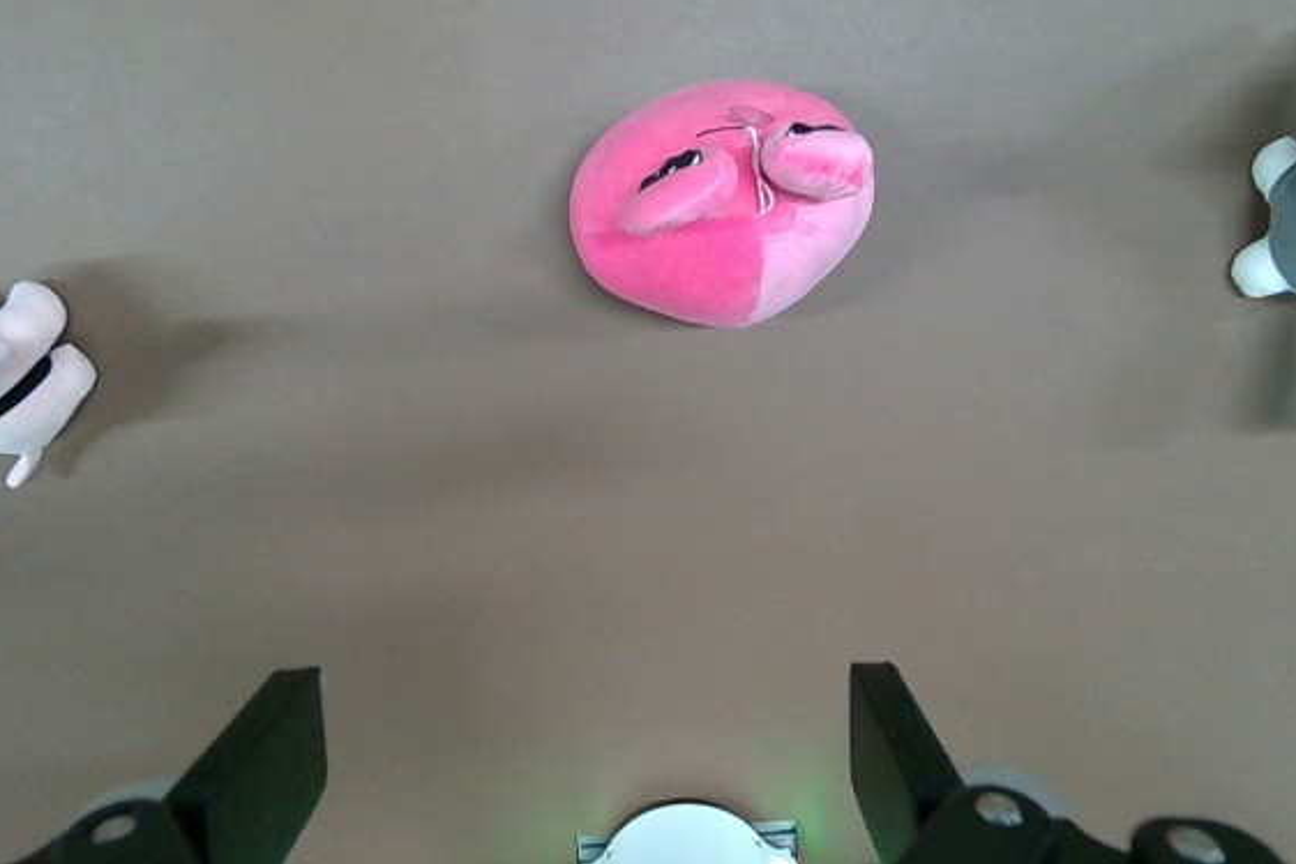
Input: Test: the pink toy near column 716, row 206 width greater than 0.24 meters? Reply YES or NO.
Output: NO
Input: What's the z-distance of the pink toy near column 716, row 206 from the camera?
Output: Approx. 0.460 meters
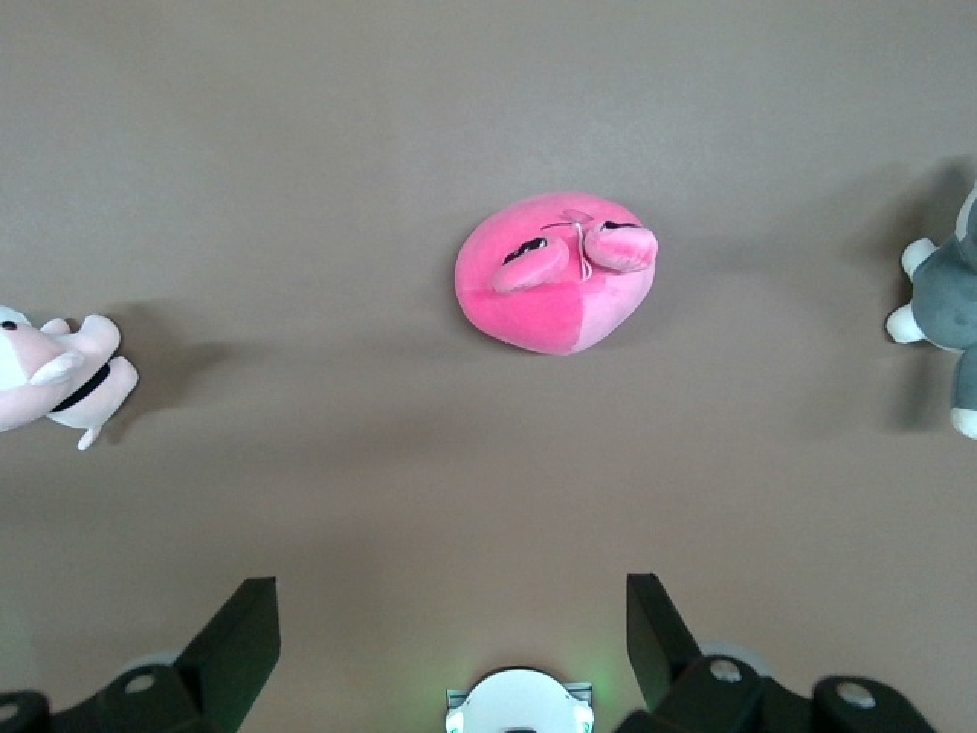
Input: Test: the toy near column 554, row 271 width greater than 0.3 meters? Reply YES or NO.
Output: NO
Input: What's the z-distance of the toy near column 554, row 271 from the camera?
Output: Approx. 0.460 meters
